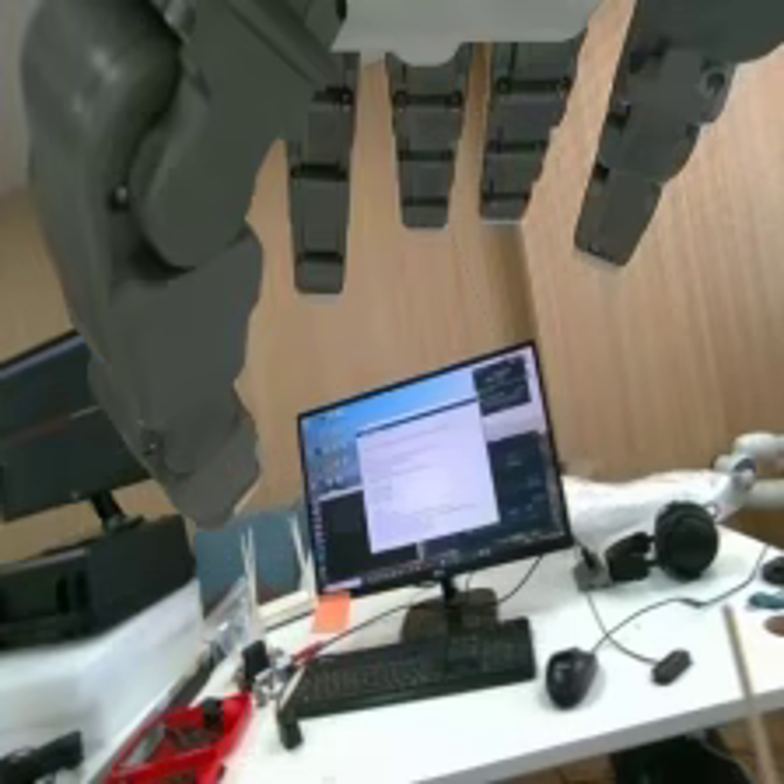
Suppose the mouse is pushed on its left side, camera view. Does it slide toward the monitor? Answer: no
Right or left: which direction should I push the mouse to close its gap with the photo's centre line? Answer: left
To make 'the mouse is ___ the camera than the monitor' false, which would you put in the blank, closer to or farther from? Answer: farther from
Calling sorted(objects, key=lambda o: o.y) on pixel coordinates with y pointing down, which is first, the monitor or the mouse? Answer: the monitor
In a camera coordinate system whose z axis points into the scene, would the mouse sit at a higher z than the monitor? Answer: no
